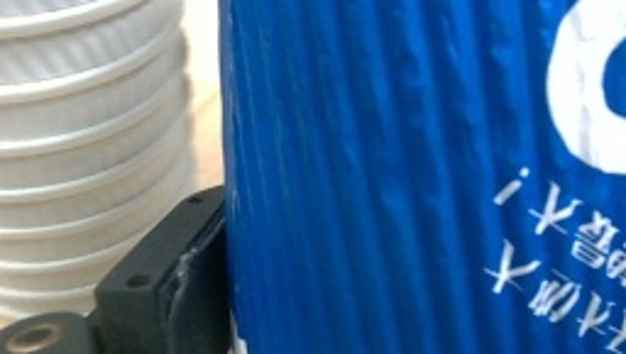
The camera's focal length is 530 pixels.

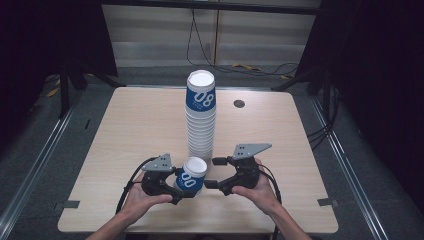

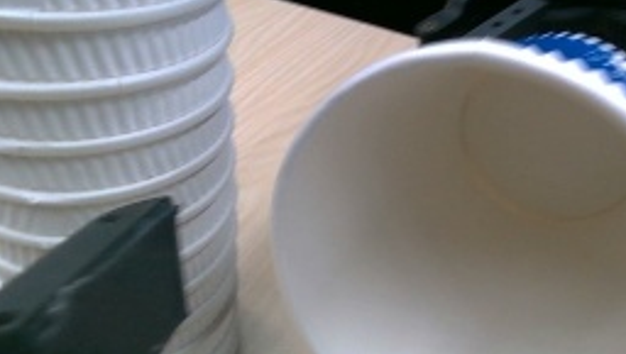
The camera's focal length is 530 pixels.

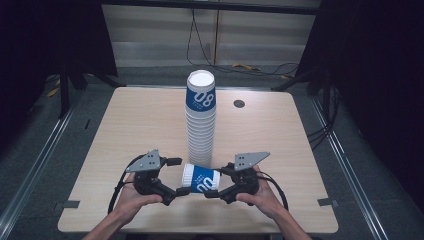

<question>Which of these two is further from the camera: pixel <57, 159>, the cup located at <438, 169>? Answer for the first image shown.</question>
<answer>Pixel <57, 159> is more distant.</answer>
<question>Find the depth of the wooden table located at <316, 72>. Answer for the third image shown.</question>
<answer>Roughly 45.9 cm.</answer>
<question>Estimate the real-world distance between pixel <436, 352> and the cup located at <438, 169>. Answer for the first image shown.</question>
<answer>My estimate is 2.0 cm.</answer>
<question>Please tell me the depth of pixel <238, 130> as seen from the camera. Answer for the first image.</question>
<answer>It's about 6.2 cm away.</answer>
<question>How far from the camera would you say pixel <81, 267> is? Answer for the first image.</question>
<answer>Close to 15.9 cm.</answer>
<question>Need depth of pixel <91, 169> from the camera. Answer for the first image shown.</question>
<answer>Pixel <91, 169> sits about 13.7 cm away.</answer>
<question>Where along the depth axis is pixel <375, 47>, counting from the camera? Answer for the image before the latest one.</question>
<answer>It's about 52.0 cm away.</answer>
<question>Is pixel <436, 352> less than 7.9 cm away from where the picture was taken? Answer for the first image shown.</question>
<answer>Yes.</answer>
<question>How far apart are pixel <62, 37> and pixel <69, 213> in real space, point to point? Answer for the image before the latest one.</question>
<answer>Straight line: 4.7 cm.</answer>
